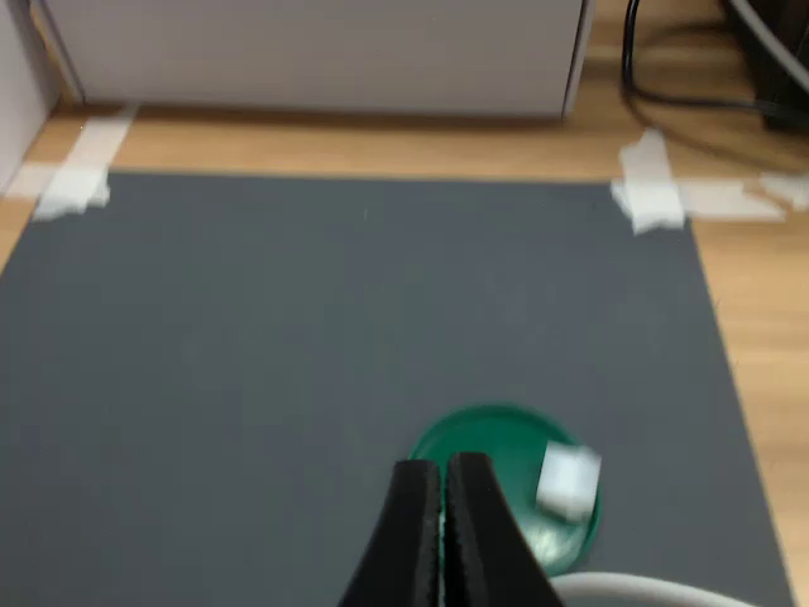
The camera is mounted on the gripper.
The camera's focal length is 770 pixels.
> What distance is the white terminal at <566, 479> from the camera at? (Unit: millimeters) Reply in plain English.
The depth of the white terminal at <566, 479> is 335mm.
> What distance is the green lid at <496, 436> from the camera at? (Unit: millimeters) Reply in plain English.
The depth of the green lid at <496, 436> is 353mm.
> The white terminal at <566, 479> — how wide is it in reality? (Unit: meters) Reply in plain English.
For the white terminal at <566, 479>, the width is 0.024m.
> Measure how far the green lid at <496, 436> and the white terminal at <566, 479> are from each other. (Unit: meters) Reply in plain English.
The estimated distance from the white terminal at <566, 479> to the green lid at <496, 436> is 0.037m.
